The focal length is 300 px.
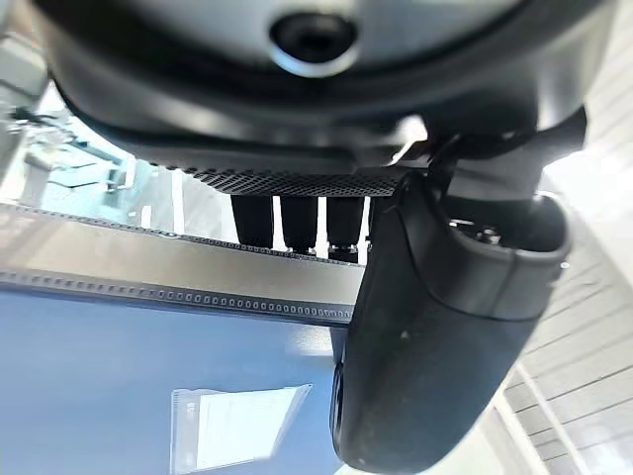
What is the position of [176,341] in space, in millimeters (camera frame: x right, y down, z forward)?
(-50, 30, 96)

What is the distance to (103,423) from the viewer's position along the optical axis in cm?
11.8

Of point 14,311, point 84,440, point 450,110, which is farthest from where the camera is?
point 84,440

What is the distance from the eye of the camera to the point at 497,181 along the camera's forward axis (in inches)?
2.24

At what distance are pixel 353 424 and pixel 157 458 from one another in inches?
4.12

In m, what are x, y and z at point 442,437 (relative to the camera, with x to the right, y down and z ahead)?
(0.032, 0.054, 0.086)

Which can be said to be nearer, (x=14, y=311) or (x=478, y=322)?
(x=478, y=322)

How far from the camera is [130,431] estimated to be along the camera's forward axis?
123mm

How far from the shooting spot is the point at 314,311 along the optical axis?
0.098 m

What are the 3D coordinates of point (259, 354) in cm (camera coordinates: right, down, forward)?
(-2.5, 3.7, 10.5)

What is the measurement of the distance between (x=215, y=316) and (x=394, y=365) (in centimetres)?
5.5

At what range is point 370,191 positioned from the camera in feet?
0.364

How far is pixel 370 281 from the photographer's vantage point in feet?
0.235

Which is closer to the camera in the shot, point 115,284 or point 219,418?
point 115,284

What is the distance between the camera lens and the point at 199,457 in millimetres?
143

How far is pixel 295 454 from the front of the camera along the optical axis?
15.9cm

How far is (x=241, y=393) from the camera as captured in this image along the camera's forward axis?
117mm

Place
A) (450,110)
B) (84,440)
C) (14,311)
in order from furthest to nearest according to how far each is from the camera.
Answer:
(84,440) → (14,311) → (450,110)

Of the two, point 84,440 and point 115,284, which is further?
point 84,440

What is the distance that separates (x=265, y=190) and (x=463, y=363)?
79 mm

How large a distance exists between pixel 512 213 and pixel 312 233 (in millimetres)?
94

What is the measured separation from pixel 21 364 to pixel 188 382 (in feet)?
0.169
